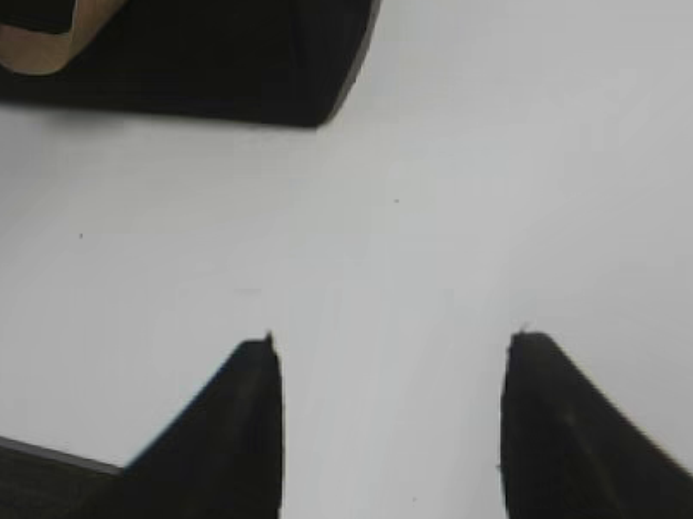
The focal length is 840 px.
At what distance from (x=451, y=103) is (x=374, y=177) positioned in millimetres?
58

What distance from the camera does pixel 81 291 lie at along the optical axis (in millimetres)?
383

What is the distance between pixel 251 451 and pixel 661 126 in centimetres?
34.1

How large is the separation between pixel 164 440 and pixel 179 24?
1.034ft

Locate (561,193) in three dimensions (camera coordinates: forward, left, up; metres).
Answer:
(0.376, -0.097, 0.030)

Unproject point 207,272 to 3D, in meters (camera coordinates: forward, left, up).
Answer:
(0.380, 0.061, -0.006)

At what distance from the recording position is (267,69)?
1.266 ft

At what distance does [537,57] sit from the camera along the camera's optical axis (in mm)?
421

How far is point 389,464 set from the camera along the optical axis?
32.3 cm

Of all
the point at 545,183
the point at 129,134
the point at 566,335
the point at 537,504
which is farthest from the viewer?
the point at 129,134

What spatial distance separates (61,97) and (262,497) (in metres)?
0.37

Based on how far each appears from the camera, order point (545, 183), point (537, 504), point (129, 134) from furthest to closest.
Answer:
point (129, 134), point (545, 183), point (537, 504)

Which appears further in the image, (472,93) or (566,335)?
(472,93)

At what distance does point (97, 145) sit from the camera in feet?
1.41

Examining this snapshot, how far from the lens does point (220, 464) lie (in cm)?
8.7

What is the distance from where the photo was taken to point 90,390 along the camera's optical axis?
35.7cm

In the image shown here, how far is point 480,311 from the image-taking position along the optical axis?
35.1cm

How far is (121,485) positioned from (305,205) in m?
0.31

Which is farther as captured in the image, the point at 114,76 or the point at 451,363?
the point at 114,76

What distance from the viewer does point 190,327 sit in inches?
14.41

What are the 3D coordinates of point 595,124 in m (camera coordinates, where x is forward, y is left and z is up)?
(0.393, -0.119, 0.064)

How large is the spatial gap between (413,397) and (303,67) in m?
0.15

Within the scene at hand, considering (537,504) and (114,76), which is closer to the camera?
(537,504)
